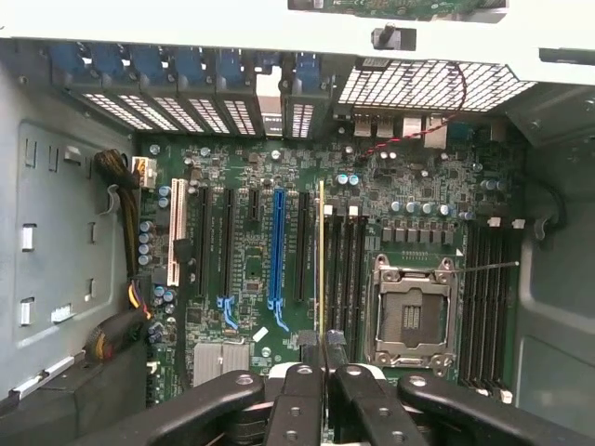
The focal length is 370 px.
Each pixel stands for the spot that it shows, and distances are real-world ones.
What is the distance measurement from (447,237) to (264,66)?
20.2 cm

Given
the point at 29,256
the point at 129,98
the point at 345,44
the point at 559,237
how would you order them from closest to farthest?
the point at 345,44
the point at 29,256
the point at 129,98
the point at 559,237

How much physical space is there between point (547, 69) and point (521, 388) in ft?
0.844

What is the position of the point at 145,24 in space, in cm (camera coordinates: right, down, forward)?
(-6.3, -8.5, 15.2)

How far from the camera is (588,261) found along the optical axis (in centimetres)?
24.8

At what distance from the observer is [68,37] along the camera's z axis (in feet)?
0.499

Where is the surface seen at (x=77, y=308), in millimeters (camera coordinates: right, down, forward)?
(-140, 52, 232)

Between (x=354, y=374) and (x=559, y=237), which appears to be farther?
(x=559, y=237)

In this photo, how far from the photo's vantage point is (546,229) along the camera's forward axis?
0.288m

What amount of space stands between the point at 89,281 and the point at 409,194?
252mm

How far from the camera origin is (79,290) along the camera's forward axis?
0.766 feet

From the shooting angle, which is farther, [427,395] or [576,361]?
[576,361]

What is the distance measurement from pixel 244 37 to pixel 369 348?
252 mm

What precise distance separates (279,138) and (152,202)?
0.118 meters

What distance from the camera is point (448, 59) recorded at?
0.157m

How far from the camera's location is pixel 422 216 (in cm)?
30.8

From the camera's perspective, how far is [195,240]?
0.999ft

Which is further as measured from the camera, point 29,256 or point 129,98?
point 129,98

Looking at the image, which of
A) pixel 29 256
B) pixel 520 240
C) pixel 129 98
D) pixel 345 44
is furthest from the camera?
pixel 520 240

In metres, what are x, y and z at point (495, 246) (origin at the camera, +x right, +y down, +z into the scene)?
(0.170, 0.016, 0.309)

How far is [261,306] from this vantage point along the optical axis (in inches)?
12.09

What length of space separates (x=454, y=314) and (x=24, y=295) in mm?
303

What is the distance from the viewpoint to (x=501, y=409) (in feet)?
0.292
